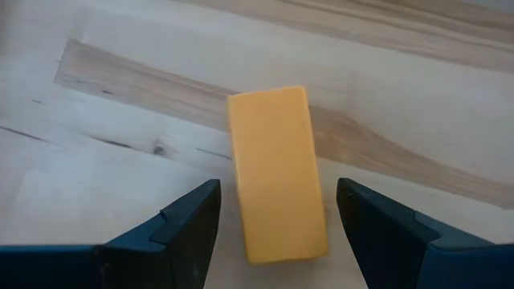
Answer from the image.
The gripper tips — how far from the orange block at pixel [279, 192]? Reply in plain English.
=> About 0.018 metres from the orange block at pixel [279, 192].
